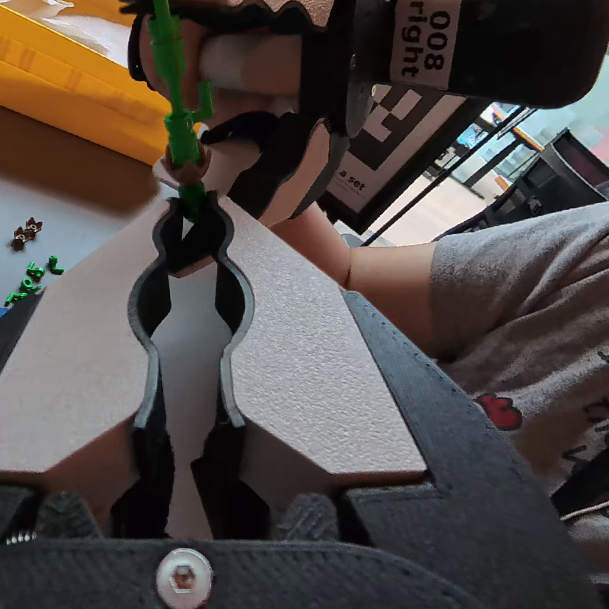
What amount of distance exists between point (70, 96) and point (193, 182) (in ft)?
1.331

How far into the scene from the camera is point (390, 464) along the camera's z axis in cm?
7.2

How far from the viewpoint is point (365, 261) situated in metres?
0.462

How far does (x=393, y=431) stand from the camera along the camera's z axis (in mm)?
76

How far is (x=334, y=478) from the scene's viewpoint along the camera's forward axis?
0.069 metres

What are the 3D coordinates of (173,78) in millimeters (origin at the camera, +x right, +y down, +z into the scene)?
(-31, -55, 107)

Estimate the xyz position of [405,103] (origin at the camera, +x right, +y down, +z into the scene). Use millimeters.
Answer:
(128, -267, 648)

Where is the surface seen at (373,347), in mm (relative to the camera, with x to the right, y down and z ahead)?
(11, 7, 89)

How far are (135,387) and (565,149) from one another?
82.02 inches

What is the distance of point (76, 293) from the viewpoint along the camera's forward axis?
89mm

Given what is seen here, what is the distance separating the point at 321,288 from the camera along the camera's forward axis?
0.327 ft

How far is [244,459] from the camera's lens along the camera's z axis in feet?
0.247

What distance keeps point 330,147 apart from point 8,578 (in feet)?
0.625

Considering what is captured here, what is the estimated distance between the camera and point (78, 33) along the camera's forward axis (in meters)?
0.446

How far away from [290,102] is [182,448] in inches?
10.02

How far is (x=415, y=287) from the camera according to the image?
43.8 centimetres
